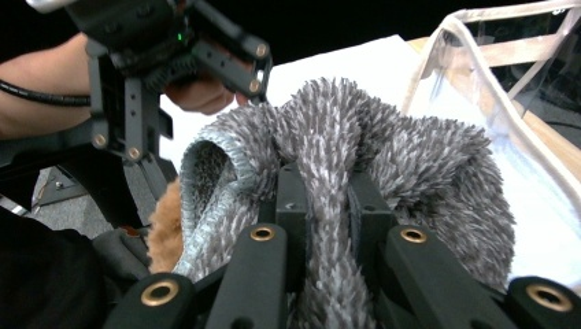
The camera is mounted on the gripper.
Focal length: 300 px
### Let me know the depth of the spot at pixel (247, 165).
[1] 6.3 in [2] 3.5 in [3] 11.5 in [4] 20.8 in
2

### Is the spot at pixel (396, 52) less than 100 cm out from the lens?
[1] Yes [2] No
1

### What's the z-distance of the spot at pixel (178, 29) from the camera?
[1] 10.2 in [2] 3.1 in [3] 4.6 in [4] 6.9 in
4

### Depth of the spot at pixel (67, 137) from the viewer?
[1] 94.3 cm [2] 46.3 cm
2

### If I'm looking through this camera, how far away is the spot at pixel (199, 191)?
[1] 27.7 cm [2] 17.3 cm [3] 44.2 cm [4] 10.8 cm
4

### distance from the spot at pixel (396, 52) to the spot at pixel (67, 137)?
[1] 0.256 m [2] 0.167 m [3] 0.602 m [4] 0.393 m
3

